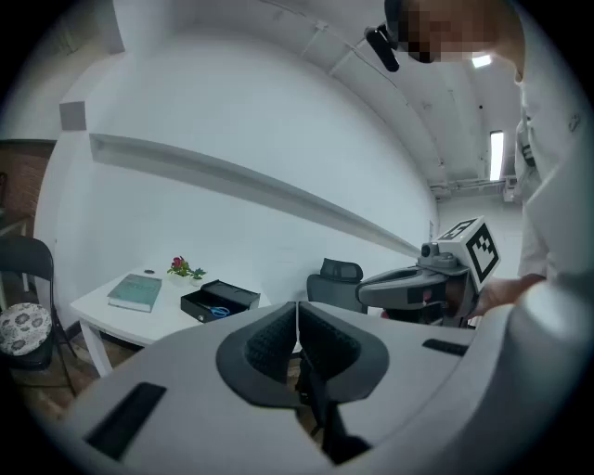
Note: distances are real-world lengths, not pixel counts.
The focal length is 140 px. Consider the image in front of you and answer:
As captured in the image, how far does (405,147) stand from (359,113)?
1263mm

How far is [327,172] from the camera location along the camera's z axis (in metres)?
1.01

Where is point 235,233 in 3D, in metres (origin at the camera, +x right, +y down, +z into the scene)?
(-0.407, -0.017, 0.874)

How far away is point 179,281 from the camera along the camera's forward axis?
1.830 ft

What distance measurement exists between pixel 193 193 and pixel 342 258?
4.329 ft

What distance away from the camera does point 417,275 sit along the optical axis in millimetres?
149

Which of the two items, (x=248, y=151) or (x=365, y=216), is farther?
(x=365, y=216)

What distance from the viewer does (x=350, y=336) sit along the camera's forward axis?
6.0 centimetres

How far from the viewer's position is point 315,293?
91.8 cm

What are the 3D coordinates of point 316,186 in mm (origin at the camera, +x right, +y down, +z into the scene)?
(140, -352, 967)

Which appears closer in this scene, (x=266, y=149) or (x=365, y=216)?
(x=266, y=149)

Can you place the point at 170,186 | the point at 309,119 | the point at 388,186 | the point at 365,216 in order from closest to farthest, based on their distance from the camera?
1. the point at 170,186
2. the point at 309,119
3. the point at 365,216
4. the point at 388,186

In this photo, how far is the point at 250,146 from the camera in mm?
743

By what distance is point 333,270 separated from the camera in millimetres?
1040

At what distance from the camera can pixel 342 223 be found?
1301mm

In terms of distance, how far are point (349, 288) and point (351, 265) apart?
0.602 ft

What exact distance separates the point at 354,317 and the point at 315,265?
1122 millimetres
